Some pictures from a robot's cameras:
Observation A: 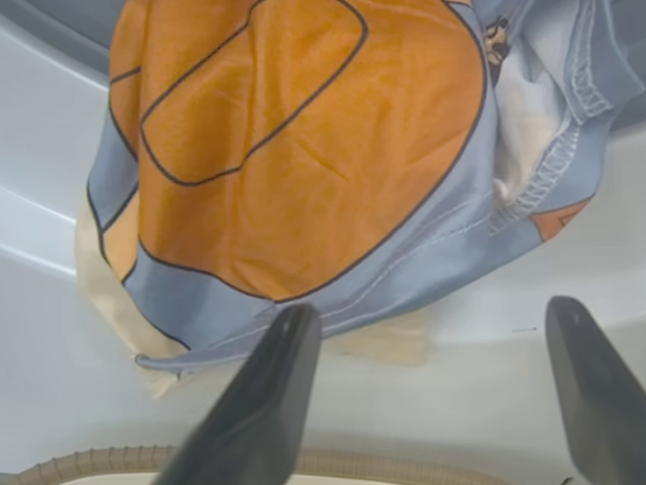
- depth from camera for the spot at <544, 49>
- About 13 centimeters from the camera.
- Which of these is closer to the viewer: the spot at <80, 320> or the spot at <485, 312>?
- That would be the spot at <485, 312>.
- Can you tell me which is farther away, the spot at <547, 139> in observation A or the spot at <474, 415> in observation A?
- Farther: the spot at <474, 415> in observation A
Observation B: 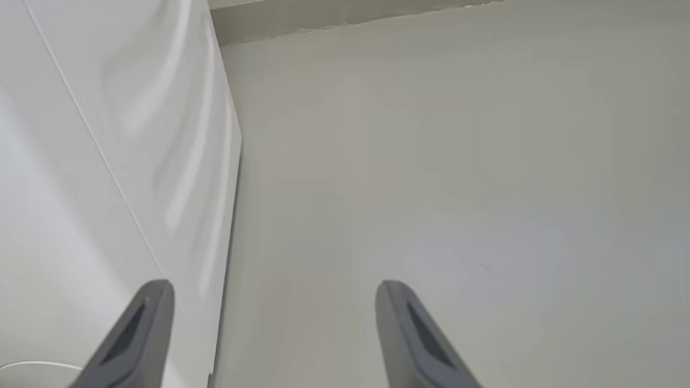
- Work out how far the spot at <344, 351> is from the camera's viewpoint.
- That's 45 centimeters.
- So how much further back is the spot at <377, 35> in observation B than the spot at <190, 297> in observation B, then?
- Something like 45 centimeters.
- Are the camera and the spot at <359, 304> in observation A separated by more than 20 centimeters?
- No.
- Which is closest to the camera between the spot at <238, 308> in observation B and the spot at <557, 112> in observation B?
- It looks like the spot at <238, 308> in observation B is nearer.
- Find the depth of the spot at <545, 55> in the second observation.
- I'd say 74 centimeters.
